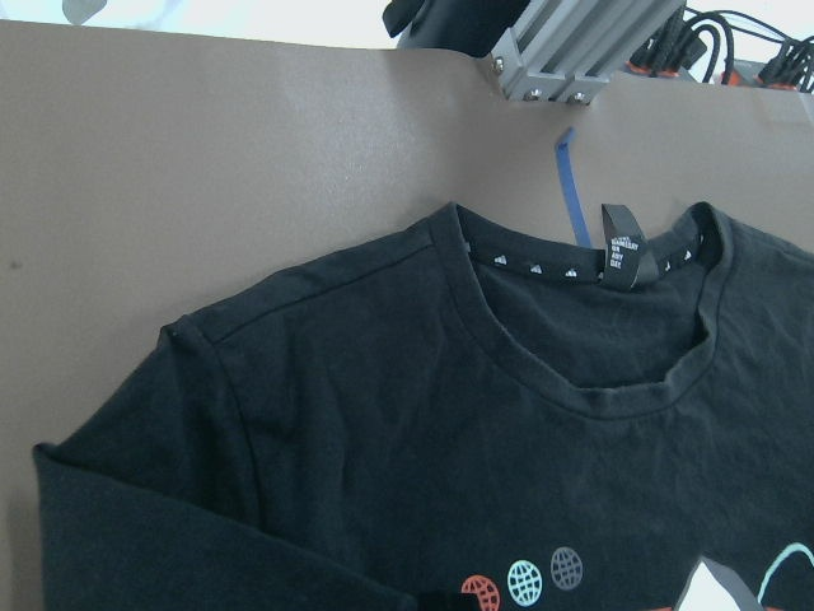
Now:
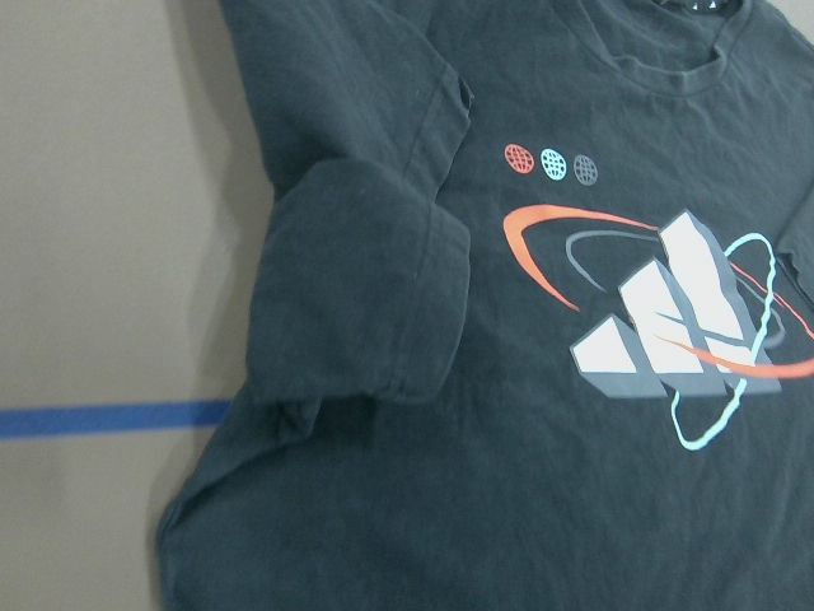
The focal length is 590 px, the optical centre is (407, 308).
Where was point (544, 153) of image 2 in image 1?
[512, 573]
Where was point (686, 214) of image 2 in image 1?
[702, 565]
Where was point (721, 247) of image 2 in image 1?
[752, 591]
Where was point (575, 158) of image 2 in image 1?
[551, 559]
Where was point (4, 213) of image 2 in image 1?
out of view
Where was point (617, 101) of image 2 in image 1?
[593, 452]
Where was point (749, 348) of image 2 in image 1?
out of view
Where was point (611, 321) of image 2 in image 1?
out of view
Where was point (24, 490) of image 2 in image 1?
out of view
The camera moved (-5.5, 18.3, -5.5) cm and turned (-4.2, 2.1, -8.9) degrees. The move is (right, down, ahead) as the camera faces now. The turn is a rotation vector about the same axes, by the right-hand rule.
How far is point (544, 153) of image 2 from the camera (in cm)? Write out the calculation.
In image 1: (512, 573)
Lens distortion: small
With the camera's turn undone = (512, 573) rotated by (4.2, -2.1, 8.9) degrees = (450, 532)
Shift in y = 532 - 153 = 379 px
Pixels from centre = 532 - 308 = 224 px
Depth = (focal length * move down - pixels from centre * move ahead) / shift = (590 * 18.3 - 224 * (-5.5)) / 379 = (10797 - (-1232)) / 379 = 12029 / 379 = 31.7 cm
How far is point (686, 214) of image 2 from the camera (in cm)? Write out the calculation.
In image 1: (702, 565)
Lens distortion: small
With the camera's turn undone = (702, 565) rotated by (4.2, -2.1, 8.9) degrees = (629, 550)
Shift in y = 550 - 214 = 336 px
Pixels from centre = 550 - 308 = 242 px
Depth = (focal length * move down - pixels from centre * move ahead) / shift = (590 * 18.3 - 242 * (-5.5)) / 336 = (10797 - (-1331)) / 336 = 12128 / 336 = 36.1 cm
